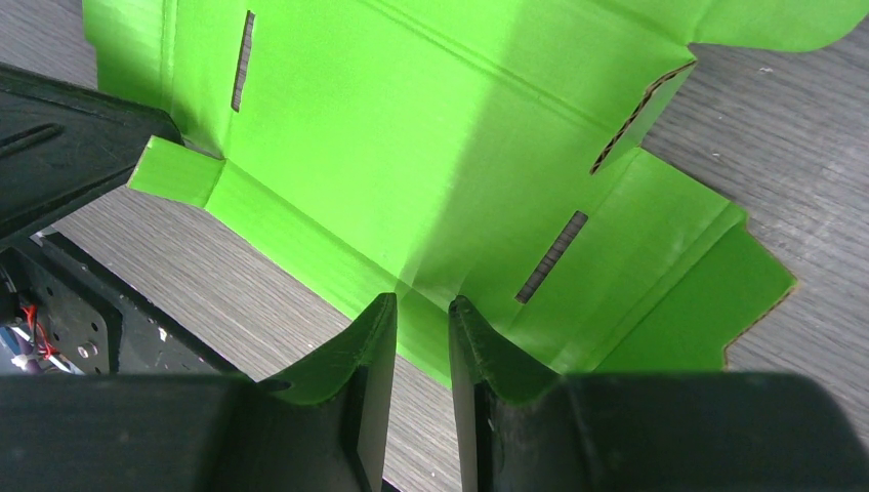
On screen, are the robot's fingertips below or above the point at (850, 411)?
above
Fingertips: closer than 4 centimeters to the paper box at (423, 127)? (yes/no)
no
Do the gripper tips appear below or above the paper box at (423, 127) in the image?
below
